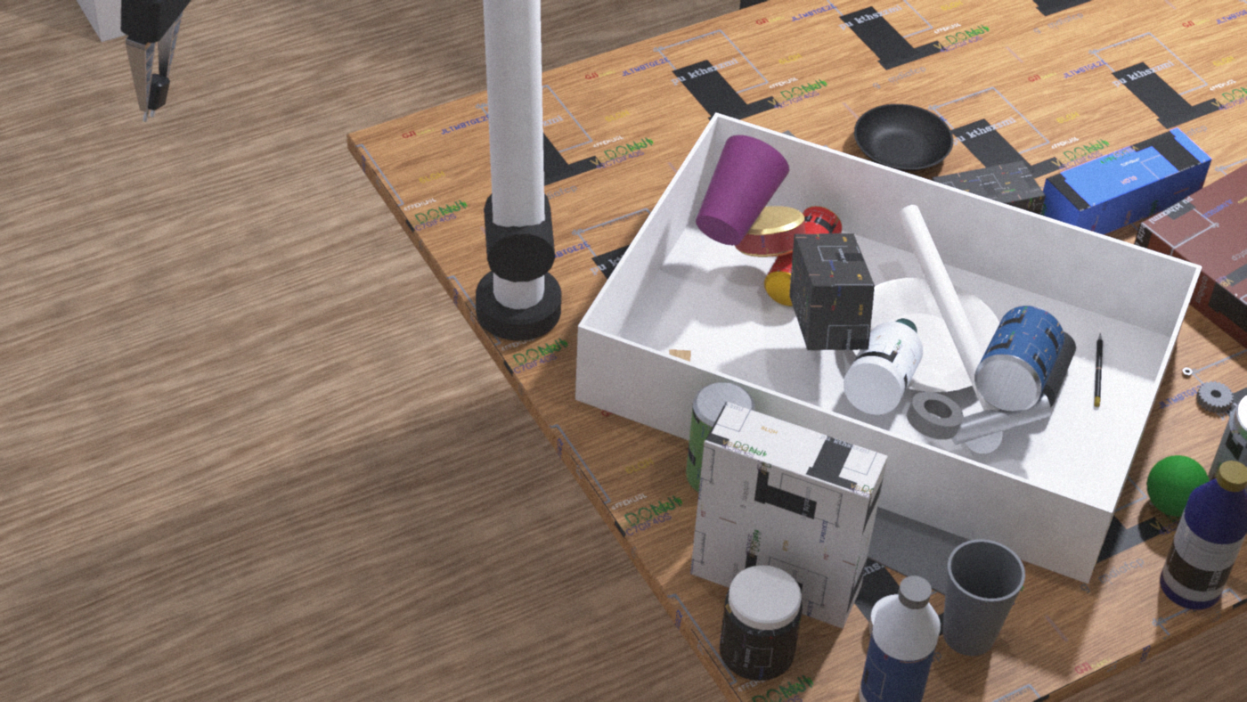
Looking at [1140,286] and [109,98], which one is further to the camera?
[109,98]

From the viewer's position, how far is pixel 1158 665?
123.91 inches

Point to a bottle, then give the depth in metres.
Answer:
[901,646], 2.025 metres

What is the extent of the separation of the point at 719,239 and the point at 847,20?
580 millimetres

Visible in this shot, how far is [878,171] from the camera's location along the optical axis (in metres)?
2.516

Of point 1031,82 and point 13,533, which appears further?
point 13,533

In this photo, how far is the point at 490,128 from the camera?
7.437 ft

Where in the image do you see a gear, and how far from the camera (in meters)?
(1217, 392), 2.435 meters

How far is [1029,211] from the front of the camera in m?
2.558

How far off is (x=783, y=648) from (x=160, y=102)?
2.794ft

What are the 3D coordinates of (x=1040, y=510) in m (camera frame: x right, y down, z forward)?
(0.434, 0.166, 2.203)

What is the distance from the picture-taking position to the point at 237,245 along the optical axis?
3.677m

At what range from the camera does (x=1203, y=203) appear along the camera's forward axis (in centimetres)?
258.3

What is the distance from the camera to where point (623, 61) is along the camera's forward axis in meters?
2.816

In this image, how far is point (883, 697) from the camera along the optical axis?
6.856ft

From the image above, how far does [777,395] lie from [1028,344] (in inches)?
11.12

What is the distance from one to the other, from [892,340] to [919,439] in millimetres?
118

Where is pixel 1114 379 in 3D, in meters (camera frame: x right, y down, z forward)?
(0.569, 0.034, 2.449)

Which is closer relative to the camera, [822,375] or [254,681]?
[822,375]
